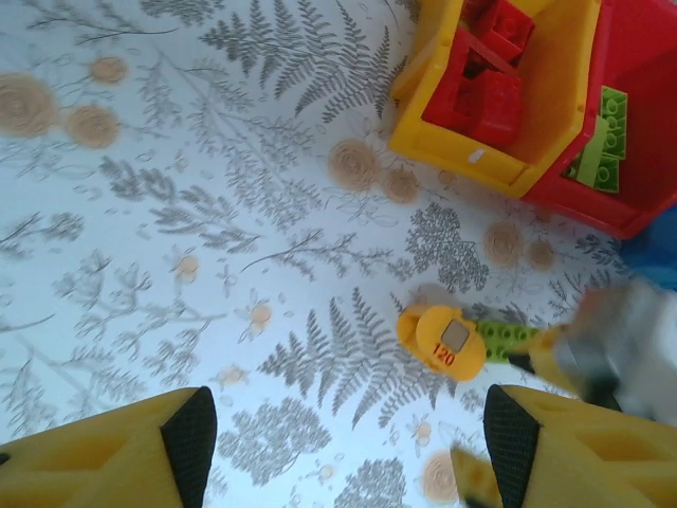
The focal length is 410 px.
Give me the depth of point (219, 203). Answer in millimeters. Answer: Depth: 280 mm.
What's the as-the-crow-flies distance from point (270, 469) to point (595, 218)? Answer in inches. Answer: approx 12.7 in
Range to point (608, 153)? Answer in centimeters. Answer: Approximately 36.3 cm.
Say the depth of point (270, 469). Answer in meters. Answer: Maybe 0.278 m.
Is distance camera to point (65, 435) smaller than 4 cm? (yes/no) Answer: no
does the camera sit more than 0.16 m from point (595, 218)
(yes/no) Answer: yes
